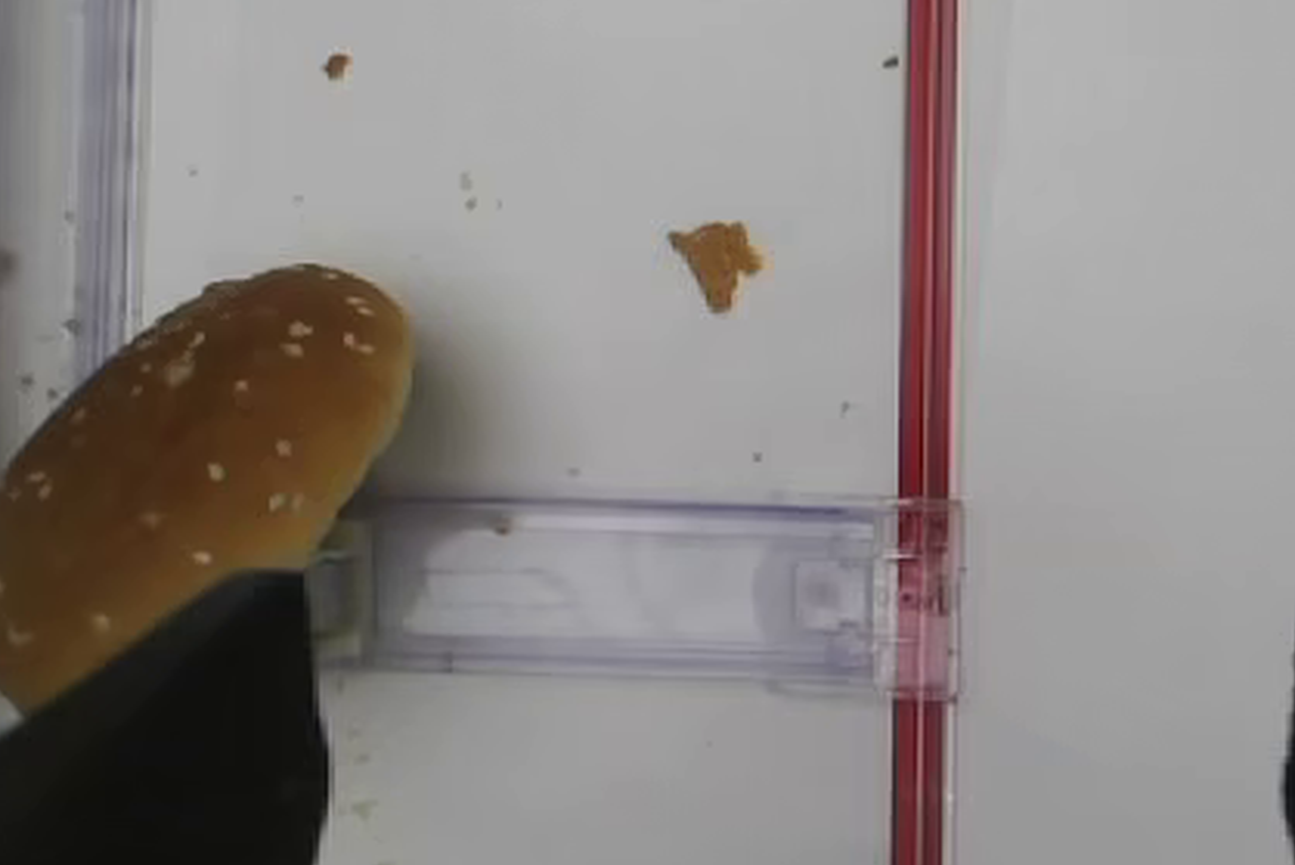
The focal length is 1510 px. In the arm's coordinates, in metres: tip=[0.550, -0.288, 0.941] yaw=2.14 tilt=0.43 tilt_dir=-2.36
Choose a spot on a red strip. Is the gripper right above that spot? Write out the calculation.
Red strip: at (918, 801)
Going straight down, the gripper lands at: (885, 475)
Error right in the image ≈ 0.006 m
Error up in the image ≈ -0.062 m
Image right, in the arm's axes = (cos(yaw), sin(yaw)) = (cos(2.14), sin(2.14)) = (-0.539, 0.842)
Image up, in the arm's axes = (-sin(yaw), cos(yaw)) = (-0.842, -0.539)
Move = error right × image right + error up × image up = 0.006 × (-0.539, 0.842) + (-0.062) × (-0.842, -0.539) = (0.049, 0.038) m
Goal = tip + move = (0.550, -0.288) + (0.049, 0.038) = (0.599, -0.250) m
Distance to move = √(0.049² + 0.038²) = 0.062 m
Lined up (within 0.02 m)? 0.062 ≥ 0.02, so no
